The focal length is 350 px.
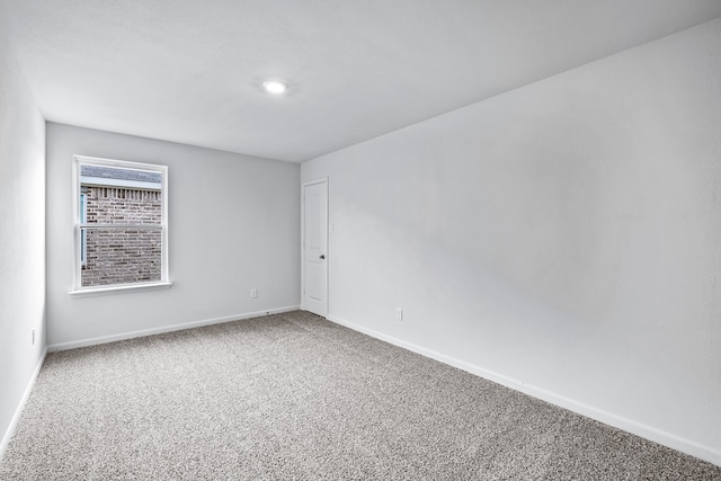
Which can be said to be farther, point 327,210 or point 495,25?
point 327,210

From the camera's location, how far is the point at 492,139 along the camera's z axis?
291 cm

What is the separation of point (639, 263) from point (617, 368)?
0.69 m

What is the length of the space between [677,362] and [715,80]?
1.54m

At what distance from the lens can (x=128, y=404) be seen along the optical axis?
2.51m

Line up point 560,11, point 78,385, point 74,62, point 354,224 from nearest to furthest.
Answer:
point 560,11
point 74,62
point 78,385
point 354,224

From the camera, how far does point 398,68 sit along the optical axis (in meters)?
2.41

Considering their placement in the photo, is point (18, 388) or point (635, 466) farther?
point (18, 388)

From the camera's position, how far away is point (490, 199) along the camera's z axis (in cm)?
295

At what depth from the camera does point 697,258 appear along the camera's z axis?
193cm

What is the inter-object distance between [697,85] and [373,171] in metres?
2.78

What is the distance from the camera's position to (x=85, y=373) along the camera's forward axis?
3057 millimetres

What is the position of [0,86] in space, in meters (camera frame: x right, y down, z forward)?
(-1.96, -0.84, 1.92)

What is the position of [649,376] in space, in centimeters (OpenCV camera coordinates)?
(173, 82, 211)

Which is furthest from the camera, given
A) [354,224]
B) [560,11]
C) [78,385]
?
[354,224]

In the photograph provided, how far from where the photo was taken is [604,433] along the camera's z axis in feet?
7.13

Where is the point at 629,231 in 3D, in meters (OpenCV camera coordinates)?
(1.66, -0.06, 2.17)

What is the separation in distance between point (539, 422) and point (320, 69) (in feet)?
9.07

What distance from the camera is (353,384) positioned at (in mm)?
2848

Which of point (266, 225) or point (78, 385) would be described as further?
point (266, 225)

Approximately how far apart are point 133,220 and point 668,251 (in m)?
5.13

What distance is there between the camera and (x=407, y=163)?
146 inches

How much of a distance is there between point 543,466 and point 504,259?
4.73ft
